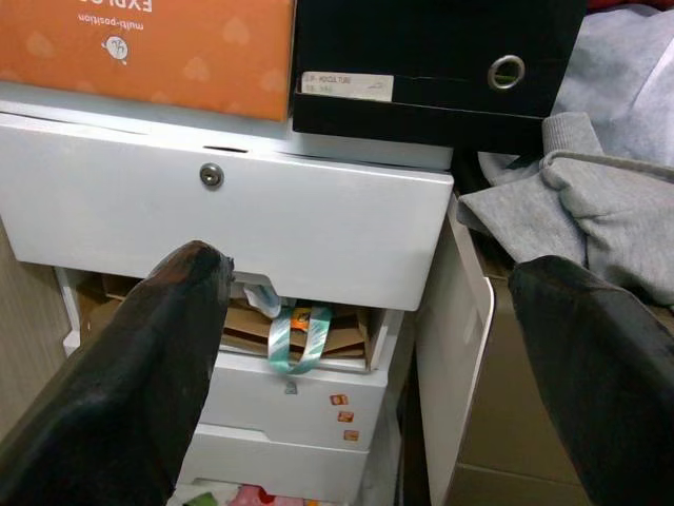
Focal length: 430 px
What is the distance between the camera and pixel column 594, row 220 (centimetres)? 25.2 cm
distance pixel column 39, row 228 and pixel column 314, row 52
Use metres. 0.311 m
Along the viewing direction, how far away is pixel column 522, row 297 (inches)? 3.8 in
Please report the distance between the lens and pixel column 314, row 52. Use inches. 12.2 in
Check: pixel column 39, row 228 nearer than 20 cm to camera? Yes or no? no
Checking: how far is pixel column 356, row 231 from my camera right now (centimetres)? 39.8 cm
